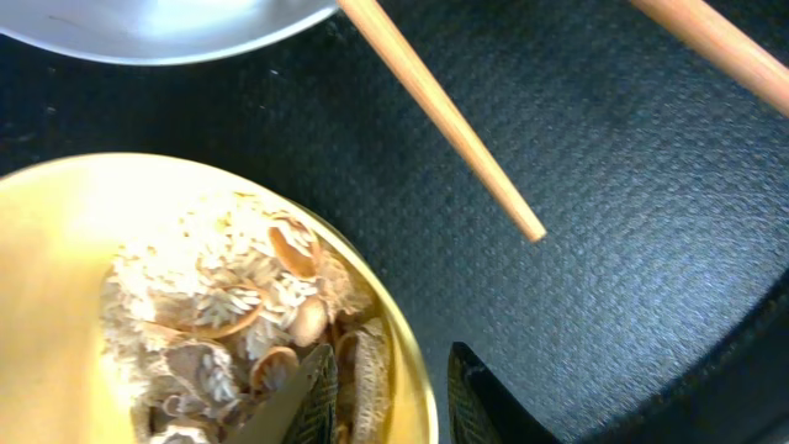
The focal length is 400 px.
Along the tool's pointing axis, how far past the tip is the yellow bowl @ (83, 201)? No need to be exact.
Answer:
approx. 2 cm
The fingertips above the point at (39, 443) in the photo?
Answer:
yes
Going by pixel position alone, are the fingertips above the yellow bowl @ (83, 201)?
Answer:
no
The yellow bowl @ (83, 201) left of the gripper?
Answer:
yes
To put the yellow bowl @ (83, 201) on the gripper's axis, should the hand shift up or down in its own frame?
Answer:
up
